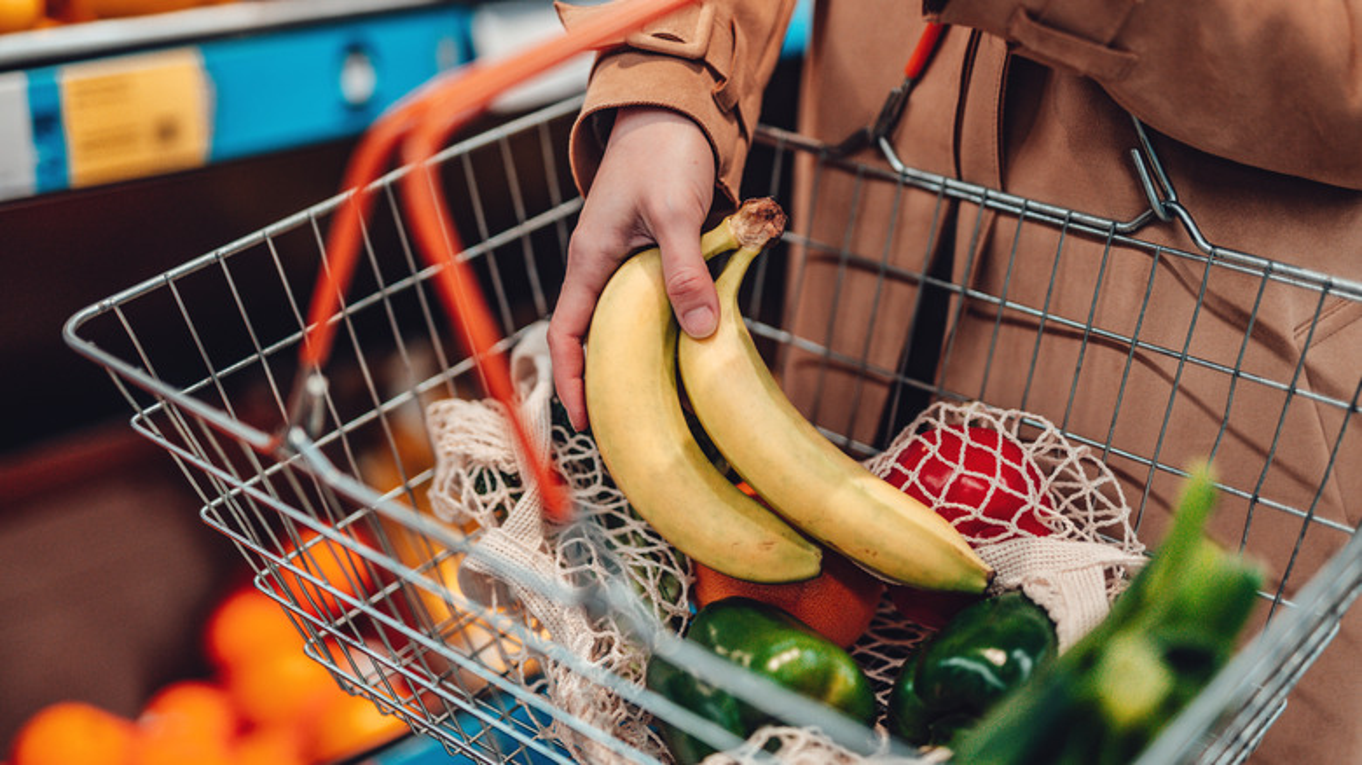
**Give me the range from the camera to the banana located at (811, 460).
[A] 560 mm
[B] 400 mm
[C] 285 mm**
A

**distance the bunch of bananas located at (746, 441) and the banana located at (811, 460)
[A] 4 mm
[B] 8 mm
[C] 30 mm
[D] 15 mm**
C

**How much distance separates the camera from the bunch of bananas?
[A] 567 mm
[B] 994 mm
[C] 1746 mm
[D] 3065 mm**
A

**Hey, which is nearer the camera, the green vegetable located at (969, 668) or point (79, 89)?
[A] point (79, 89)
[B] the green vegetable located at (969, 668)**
B

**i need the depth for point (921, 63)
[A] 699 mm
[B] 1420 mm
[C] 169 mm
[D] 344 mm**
A

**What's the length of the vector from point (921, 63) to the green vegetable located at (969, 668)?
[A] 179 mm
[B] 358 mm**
B

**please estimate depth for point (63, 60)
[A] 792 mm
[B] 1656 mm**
A

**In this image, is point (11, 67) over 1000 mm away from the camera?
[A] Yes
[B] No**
B

